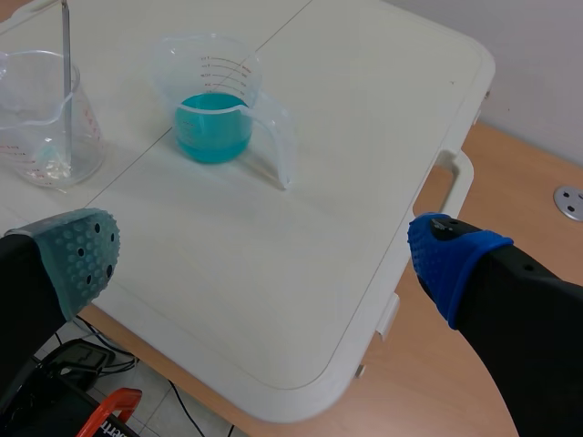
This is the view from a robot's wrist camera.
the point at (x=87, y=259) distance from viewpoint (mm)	99
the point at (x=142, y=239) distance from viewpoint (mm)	317
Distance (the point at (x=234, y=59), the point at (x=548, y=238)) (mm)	575
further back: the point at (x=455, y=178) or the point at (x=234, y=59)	point at (x=455, y=178)
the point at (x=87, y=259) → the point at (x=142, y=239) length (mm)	232
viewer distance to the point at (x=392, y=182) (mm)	384
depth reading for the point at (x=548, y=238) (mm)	592
